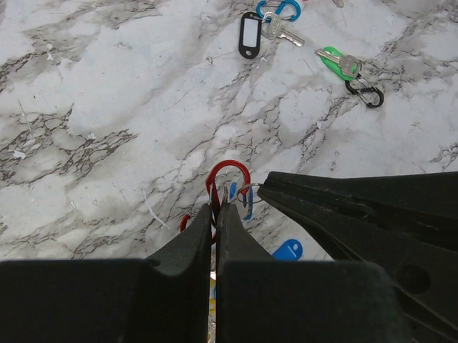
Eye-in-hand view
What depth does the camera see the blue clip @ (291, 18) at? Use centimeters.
The depth is 30.3 cm.
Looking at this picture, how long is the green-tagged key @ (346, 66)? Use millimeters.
It's 47 mm long.
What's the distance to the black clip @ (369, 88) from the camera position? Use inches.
Around 12.7 in.
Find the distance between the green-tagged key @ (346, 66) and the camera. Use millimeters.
It's about 312 mm away.
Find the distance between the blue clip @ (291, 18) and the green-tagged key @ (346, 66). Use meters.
Straight line: 0.080 m.
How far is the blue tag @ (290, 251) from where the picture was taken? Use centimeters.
About 27.6 cm.
